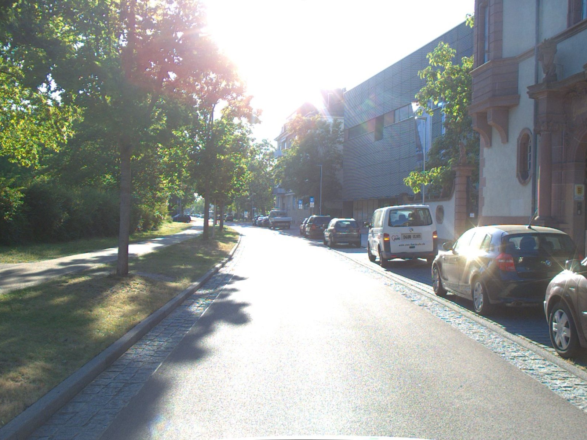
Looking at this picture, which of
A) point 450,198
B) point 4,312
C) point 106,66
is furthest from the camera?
point 450,198

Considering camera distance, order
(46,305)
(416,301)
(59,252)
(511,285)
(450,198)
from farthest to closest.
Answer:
(450,198)
(59,252)
(416,301)
(511,285)
(46,305)

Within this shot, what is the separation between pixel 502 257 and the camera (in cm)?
926

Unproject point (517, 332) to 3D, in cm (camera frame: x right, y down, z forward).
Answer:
(305, 147, 805)

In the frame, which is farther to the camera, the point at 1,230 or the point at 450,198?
the point at 450,198

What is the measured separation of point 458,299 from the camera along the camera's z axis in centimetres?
1132

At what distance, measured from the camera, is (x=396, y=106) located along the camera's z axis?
5482cm

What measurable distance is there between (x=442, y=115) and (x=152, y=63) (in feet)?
106

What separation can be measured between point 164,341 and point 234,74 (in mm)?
5600

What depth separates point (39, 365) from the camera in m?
5.60

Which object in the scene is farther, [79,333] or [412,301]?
[412,301]

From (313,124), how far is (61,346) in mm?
65679

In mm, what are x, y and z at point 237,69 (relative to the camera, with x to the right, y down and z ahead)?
(-1094, -2800, 11568)

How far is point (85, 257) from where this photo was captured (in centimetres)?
1721

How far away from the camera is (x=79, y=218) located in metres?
24.0

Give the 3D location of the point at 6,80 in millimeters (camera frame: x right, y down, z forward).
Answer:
(-8589, -3979, 17809)

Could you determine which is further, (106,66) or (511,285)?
(106,66)

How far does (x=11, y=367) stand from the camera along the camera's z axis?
542 centimetres

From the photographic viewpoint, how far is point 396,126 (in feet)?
180

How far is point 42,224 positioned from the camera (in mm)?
21867

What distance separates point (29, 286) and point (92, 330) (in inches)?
161

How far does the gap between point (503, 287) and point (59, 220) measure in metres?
17.2

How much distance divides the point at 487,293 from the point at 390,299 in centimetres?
217
